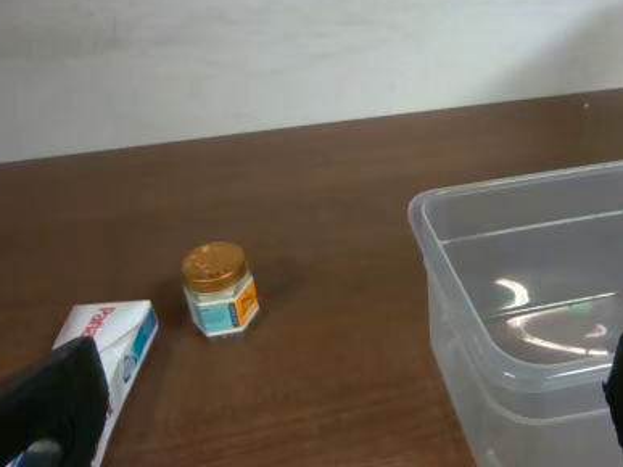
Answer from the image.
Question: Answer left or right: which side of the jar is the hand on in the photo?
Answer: right

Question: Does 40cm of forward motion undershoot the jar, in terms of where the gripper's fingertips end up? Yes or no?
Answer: no

